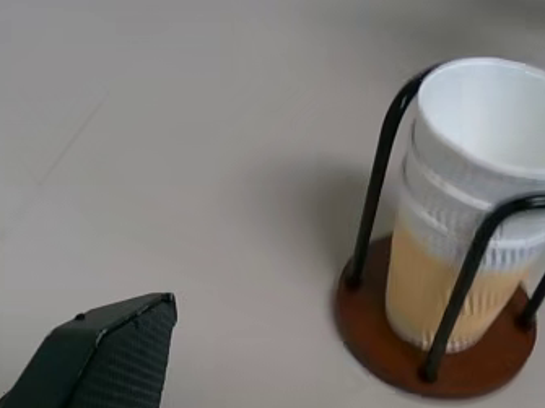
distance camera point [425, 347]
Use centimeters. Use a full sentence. Along the camera's viewing axis, point [425, 347] is 30.5 centimeters out.
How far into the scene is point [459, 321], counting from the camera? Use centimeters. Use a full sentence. The estimated depth of point [459, 321] from the camera is 28.4 centimeters.
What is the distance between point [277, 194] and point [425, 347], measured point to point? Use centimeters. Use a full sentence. Measured point to point, point [277, 194] and point [425, 347] are 13.6 centimeters apart.
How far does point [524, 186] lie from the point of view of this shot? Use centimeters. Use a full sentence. Seen from the camera, point [524, 186] lies at a depth of 23.1 centimeters.
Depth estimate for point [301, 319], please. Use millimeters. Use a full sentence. Point [301, 319] appears at a camera distance of 331 millimeters.
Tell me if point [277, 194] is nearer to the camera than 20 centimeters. No.
